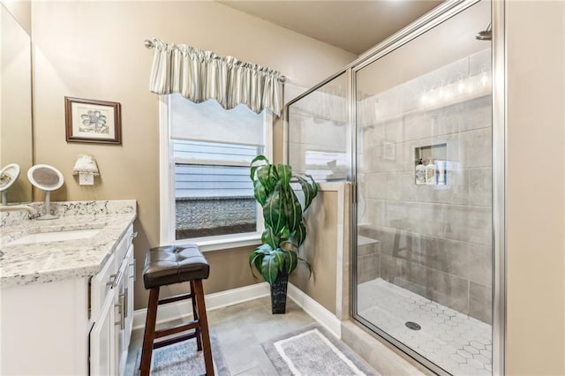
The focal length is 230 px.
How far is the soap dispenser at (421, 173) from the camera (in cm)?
207.2
